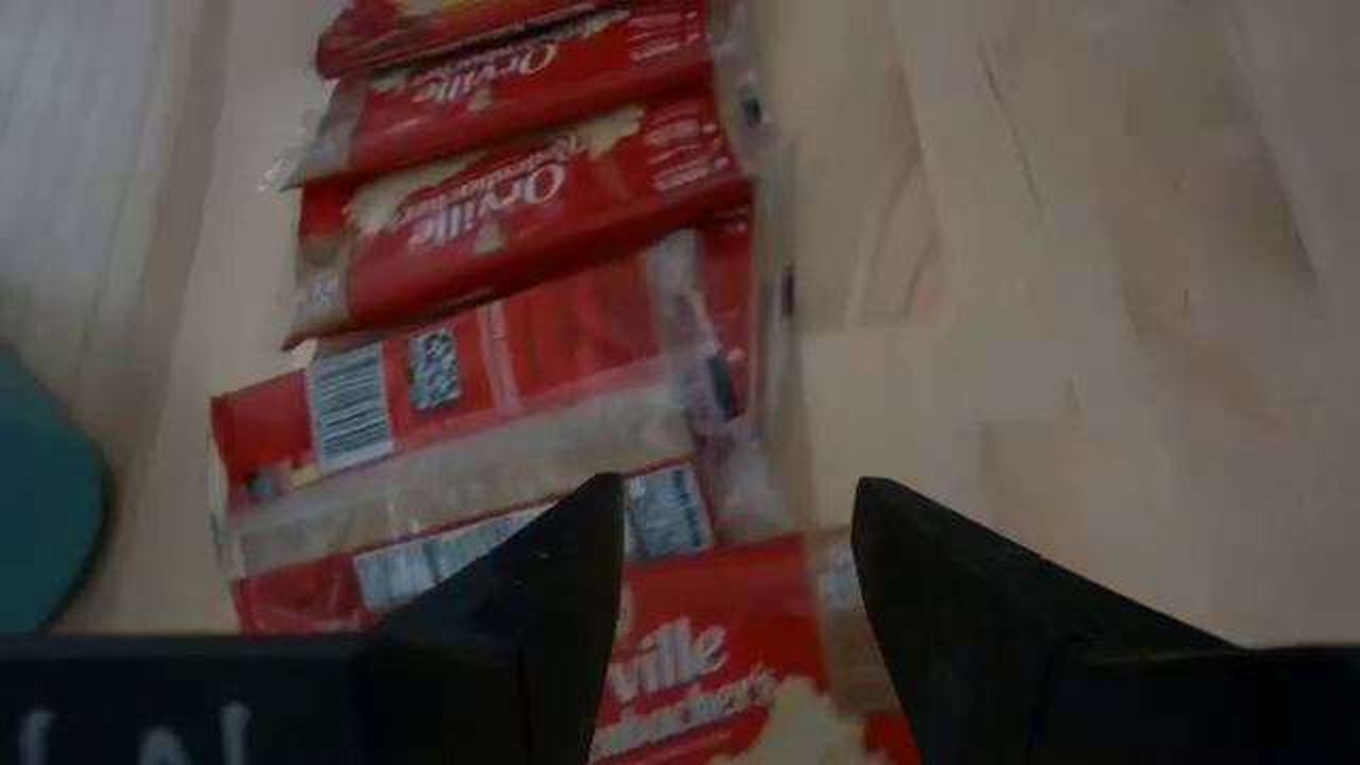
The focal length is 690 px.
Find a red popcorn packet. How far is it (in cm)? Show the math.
Location: (428, 241)
Edge pixels: (297, 268), (739, 159)
Apparent size = √((739 − 297)² + (268 − 159)²) = 455 px
True size ≈ 15.0 cm
Distance from the camera = focal length × true size ÷ apparent size = 690 × 15.0 ÷ 455 = 22.7 cm
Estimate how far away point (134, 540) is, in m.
0.253
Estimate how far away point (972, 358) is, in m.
0.205
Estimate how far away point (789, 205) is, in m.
0.234
